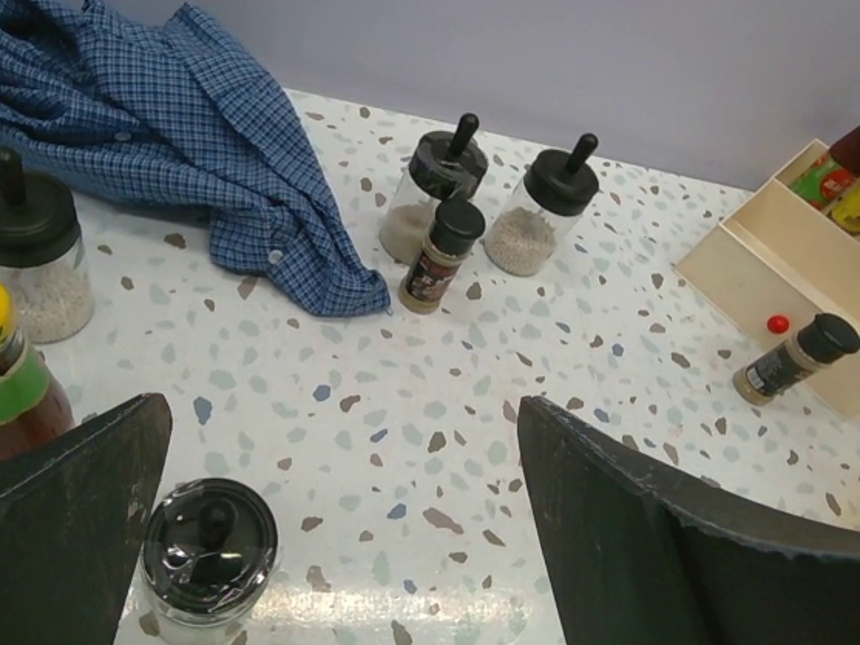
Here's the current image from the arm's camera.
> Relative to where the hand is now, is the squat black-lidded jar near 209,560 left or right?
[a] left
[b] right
[a] left
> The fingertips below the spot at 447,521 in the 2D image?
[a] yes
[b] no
[b] no
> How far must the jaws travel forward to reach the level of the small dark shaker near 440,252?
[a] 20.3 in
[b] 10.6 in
[b] 10.6 in
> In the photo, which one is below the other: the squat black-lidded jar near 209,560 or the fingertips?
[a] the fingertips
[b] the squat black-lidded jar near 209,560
[b] the squat black-lidded jar near 209,560
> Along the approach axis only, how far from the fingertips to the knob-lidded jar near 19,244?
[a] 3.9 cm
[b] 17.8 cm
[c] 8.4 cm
[b] 17.8 cm
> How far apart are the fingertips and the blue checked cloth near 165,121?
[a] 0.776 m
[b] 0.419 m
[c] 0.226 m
[b] 0.419 m
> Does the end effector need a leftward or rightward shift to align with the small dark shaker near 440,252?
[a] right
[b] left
[a] right
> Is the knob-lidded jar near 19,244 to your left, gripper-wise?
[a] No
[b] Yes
[b] Yes
